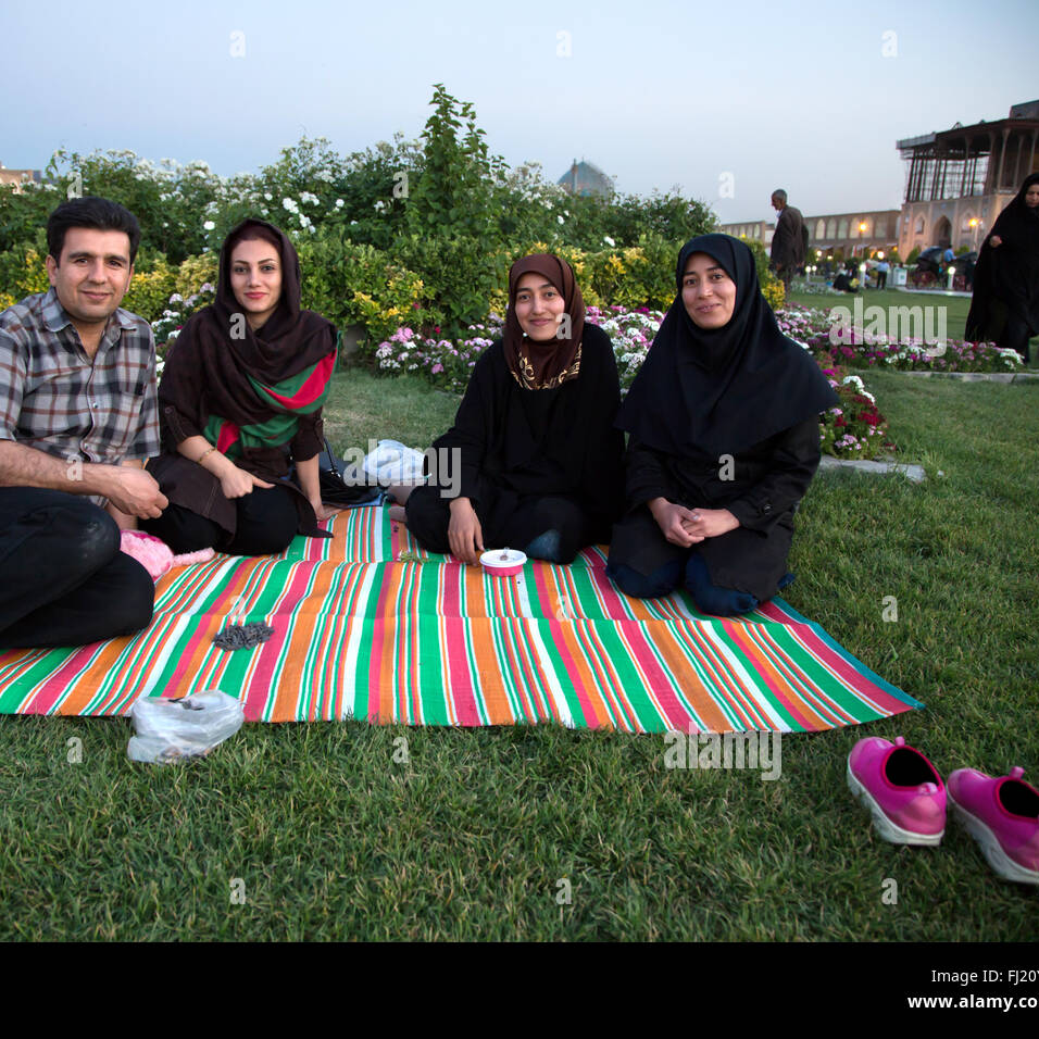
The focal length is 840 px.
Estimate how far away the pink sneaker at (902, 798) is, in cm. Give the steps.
Edges: (866, 737), (935, 846)
True span parallel to the image plane ≈ 26.7 cm
Span in pixels = √((935 − 866)² + (846 − 737)²) = 129 px
Distance from the camera = focal length × true span / span in pixels = 840 × 26.7 / 129 = 173.9 cm
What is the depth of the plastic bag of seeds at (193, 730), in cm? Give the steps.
Edges: (133, 731), (243, 719)
True span parallel to the image plane ≈ 26.7 cm
Span in pixels = √((243 − 133)² + (731 − 719)²) = 111 px
Distance from the camera = focal length × true span / span in pixels = 840 × 26.7 / 111 = 202.1 cm
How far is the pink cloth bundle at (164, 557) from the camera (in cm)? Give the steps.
Edges: (120, 535), (213, 558)
True span parallel to the image plane ≈ 34.3 cm
Span in pixels = √((213 − 120)² + (558 − 535)²) = 96 px
Distance from the camera = focal length × true span / span in pixels = 840 × 34.3 / 96 = 300.1 cm
